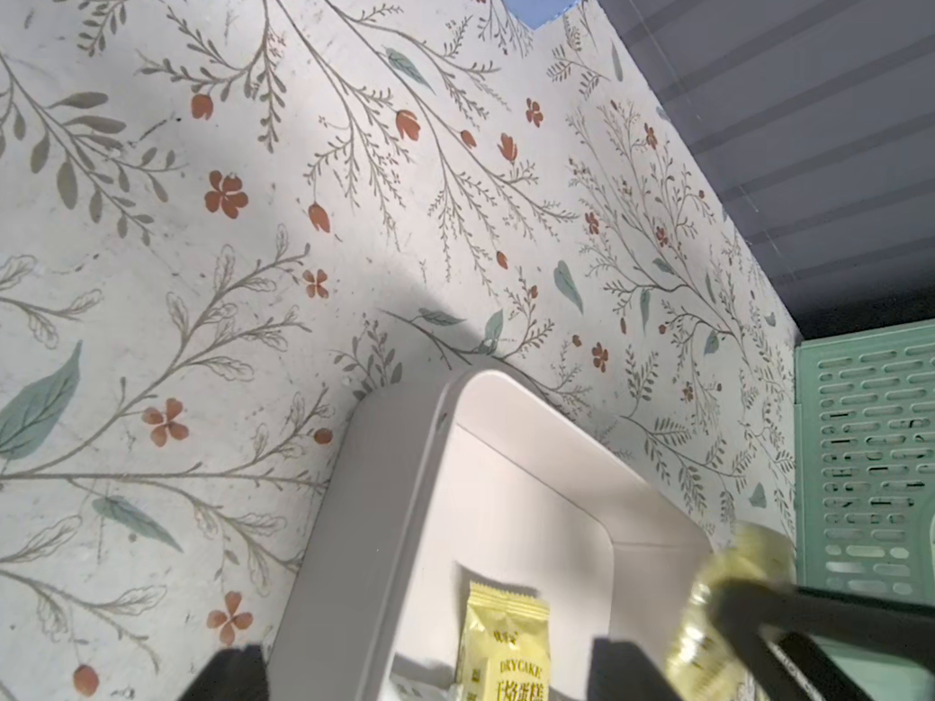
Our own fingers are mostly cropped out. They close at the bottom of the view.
how far sideways is the pale yellow packet near <501, 663> from the tool tip
Answer in a sentence.
Answer: It's 34 millimetres to the right.
Must the end effector translate rightward to align with the white storage box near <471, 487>? Answer yes or no.
Answer: Yes.
What's the camera depth reading for the pale yellow packet near <501, 663>? Tell me briefly.
Answer: Roughly 243 millimetres.
